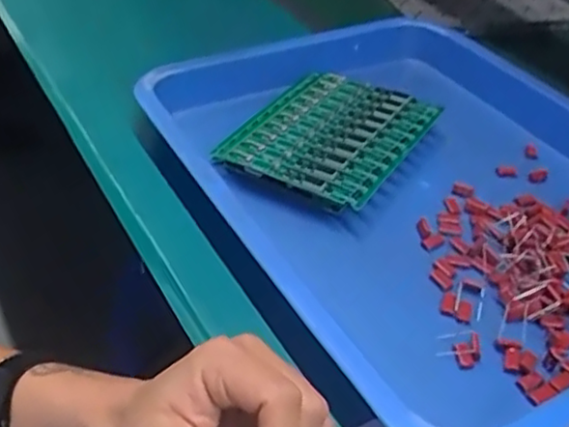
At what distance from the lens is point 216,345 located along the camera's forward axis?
12.13 inches

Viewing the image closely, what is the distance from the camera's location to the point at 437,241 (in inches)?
18.27

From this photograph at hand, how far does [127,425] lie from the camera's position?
312mm

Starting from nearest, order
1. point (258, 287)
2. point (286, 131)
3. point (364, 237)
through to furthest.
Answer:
point (258, 287) < point (364, 237) < point (286, 131)

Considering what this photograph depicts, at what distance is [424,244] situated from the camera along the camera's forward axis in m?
0.458

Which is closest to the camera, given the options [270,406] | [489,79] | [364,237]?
[270,406]

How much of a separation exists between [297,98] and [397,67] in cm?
14.8

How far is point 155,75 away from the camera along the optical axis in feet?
1.836

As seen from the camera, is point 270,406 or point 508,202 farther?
point 508,202

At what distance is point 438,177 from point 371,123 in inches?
2.69

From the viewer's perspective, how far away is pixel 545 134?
575 mm

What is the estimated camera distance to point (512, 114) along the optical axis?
603mm

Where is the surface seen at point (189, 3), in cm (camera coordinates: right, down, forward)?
(-11.4, -25.3, 80.2)

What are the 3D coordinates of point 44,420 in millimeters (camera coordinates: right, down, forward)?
(-128, 111, 354)

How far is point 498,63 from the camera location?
0.606 metres

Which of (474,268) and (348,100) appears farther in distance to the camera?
(348,100)

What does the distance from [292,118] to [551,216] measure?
0.211 m

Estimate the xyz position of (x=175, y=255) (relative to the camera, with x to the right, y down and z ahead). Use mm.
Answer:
(-76, 29, 464)

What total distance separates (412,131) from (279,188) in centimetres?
11.6

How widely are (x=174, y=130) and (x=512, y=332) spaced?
280 millimetres

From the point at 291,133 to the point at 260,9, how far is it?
325 millimetres

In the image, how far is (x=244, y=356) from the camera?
0.984ft
